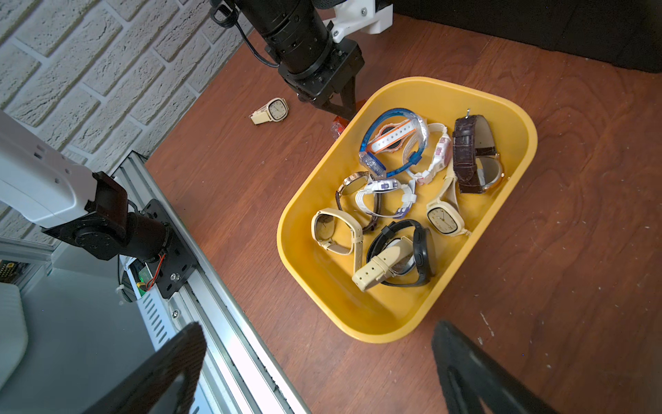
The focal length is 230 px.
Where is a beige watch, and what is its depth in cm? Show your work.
Pixel: (274, 111)
Edge pixels: (256, 124), (286, 103)
Apparent span = sqrt((286 - 256)^2 + (124 - 103)^2) = 37 px
Real span: about 6.6 cm
Distance from the camera = focal length * real span / apparent span = 230 * 6.6 / 37 = 41.0 cm
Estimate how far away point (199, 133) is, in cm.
49.7
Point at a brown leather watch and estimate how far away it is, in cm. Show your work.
Pixel: (472, 134)
Edge pixels: (474, 115), (475, 193)
Apparent span = sqrt((475 - 474)^2 + (193 - 115)^2) = 78 px
Real span: about 7.1 cm
Distance from the camera = focal length * real span / apparent span = 230 * 7.1 / 78 = 20.9 cm
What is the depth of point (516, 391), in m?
0.062
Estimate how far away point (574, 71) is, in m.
0.263
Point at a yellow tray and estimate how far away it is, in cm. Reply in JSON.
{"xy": [378, 315], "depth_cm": 24.1}
